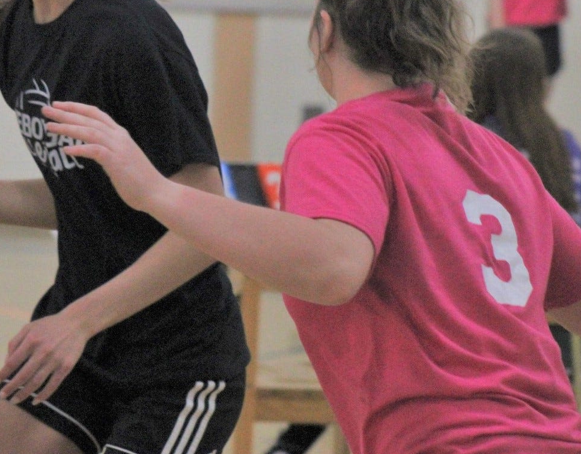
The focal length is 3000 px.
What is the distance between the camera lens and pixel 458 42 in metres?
3.71

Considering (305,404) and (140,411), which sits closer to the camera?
(140,411)

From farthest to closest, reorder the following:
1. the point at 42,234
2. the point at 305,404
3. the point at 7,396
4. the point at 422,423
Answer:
the point at 42,234
the point at 305,404
the point at 7,396
the point at 422,423

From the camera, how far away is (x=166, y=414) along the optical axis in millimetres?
4698

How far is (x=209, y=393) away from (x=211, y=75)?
1587cm

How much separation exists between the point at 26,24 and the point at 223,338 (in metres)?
0.64

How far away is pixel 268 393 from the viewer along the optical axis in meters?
7.78

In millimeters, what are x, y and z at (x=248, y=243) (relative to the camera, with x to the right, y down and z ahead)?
(-46, 18, 3257)

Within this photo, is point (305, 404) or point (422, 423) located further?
point (305, 404)

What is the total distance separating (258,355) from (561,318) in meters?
4.26

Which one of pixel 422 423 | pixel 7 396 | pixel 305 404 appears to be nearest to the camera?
pixel 422 423

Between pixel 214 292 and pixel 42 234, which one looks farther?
pixel 42 234

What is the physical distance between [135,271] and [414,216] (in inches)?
40.4

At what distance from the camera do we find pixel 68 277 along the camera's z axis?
497 cm

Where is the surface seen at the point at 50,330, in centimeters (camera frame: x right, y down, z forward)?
(-35, 15, 434)

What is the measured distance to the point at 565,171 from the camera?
7.86 m

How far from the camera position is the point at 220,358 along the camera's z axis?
4826 millimetres

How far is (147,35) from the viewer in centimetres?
467

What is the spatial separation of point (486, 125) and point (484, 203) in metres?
4.40

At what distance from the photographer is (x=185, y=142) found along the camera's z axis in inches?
183

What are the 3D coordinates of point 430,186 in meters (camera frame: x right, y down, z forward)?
(0.16, -0.05, 3.49)

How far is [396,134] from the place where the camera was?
3504 mm

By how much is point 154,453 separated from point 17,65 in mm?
777
